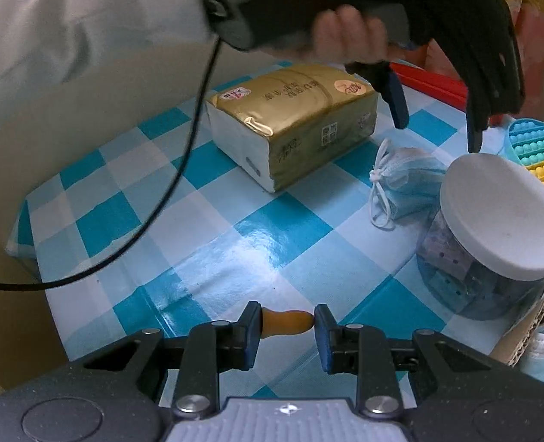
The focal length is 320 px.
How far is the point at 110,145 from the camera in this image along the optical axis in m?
0.349

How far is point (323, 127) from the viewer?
25.8 cm

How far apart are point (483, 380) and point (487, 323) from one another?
0.172 meters

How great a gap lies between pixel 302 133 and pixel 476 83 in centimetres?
13.6

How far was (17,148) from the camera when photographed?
27.5 cm

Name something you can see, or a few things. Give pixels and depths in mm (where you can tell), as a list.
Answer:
- gold tissue pack [295, 118]: 240 mm
- cable [158, 210]
- grey lid [502, 217]: 157 mm

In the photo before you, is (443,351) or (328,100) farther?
(328,100)

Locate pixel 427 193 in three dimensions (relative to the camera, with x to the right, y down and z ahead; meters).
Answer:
(0.127, -0.024, 0.242)

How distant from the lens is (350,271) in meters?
0.222

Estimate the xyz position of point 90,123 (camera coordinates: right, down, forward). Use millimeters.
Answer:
(-217, -119, 329)

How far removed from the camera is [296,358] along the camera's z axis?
184 mm

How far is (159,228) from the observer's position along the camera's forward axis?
0.259 m

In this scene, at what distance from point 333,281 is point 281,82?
0.185 meters

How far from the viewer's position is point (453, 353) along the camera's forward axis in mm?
73

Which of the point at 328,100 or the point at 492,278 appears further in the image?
the point at 328,100

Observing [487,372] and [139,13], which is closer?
[487,372]

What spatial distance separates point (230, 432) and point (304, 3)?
134mm

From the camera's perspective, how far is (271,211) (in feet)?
0.861
